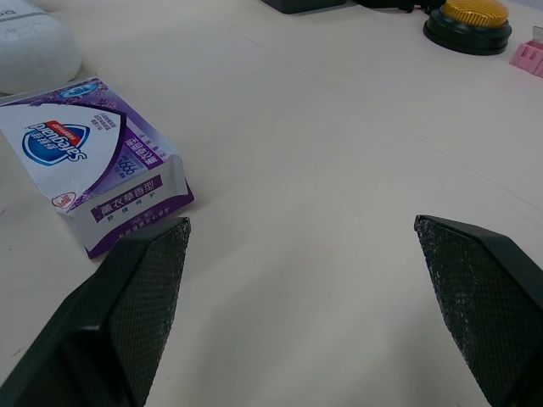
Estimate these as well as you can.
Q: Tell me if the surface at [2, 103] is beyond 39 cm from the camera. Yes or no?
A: No
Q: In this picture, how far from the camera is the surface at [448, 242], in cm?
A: 8.5
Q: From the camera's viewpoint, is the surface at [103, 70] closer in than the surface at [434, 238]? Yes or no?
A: No
